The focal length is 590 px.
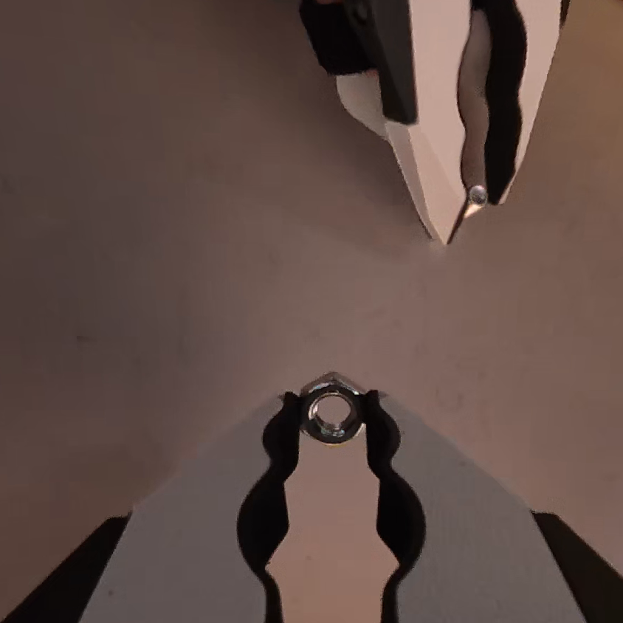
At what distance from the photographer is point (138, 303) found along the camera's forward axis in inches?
9.96

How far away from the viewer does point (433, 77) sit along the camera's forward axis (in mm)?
213

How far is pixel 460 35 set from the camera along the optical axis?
0.213m

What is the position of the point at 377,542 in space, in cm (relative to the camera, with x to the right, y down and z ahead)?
(3.2, 11.2, 26.2)

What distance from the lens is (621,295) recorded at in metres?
0.311

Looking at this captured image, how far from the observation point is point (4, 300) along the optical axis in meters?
0.241

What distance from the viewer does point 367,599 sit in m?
0.256

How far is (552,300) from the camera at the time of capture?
0.301 meters

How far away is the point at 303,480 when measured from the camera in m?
0.258

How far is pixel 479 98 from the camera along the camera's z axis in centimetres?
28.6
